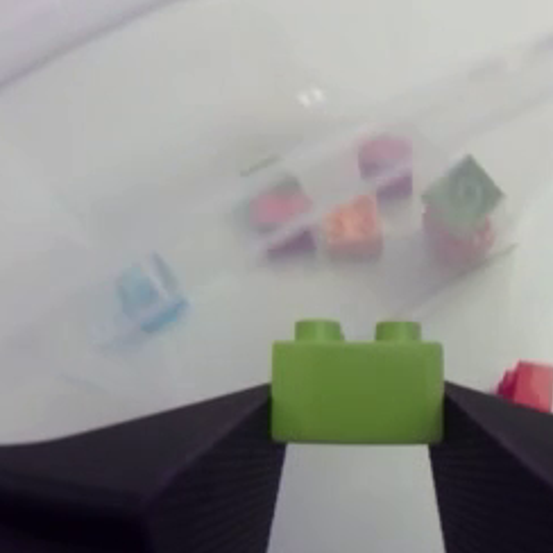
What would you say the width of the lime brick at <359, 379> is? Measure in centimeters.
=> Approximately 2.0 centimeters
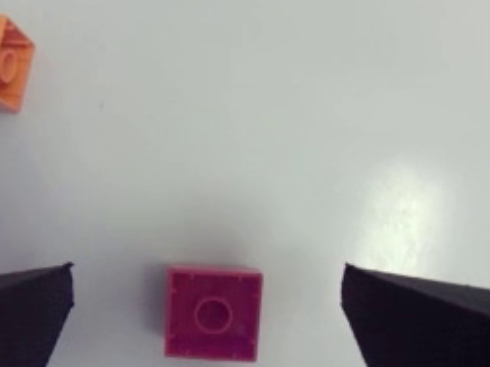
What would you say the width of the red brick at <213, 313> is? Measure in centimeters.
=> Approximately 3.3 centimeters
